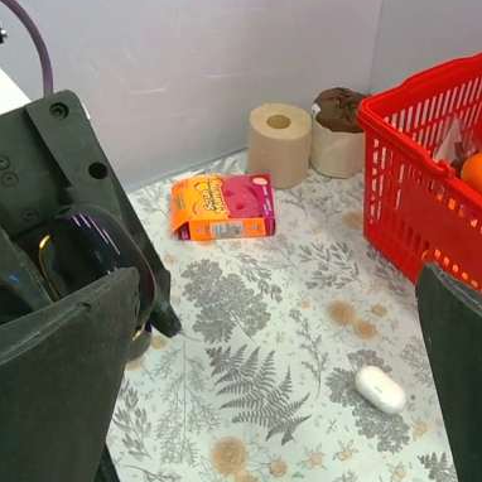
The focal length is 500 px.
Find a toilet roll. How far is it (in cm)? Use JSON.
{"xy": [279, 133], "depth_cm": 80.4}
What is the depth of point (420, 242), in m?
0.663
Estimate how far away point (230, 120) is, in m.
0.938
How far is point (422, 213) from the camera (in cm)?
62.4
